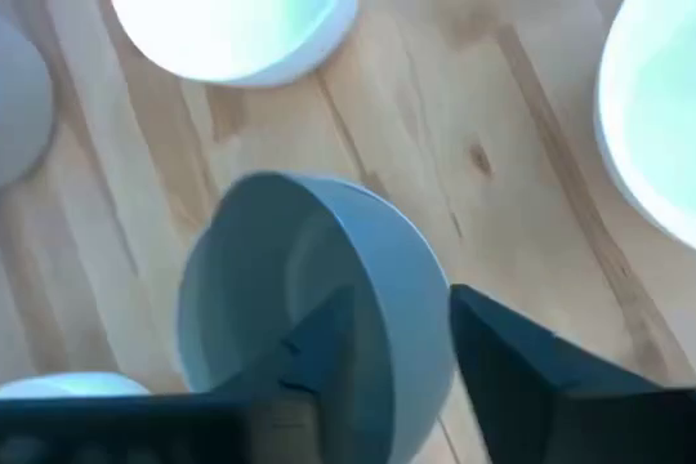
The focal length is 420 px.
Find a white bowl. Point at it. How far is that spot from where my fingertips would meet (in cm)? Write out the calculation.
Where the fingertips would meet: pixel (414, 302), depth ≈ 10.9 cm
White bowl: pixel (233, 43), depth ≈ 28.8 cm
Forward = object depth − fingertip depth = 28.8 − 10.9 = 17.9 cm
Right of the fingertips ≈ -10.6 cm
Down from the fingertips ≈ -14.8 cm
Total distance = √(forward² + right² + down²) = √(17.9² + (-10.6)² + (-14.8)²) = 25.5 cm
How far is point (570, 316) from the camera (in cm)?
23.9
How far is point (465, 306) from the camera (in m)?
0.10
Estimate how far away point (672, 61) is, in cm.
22.5
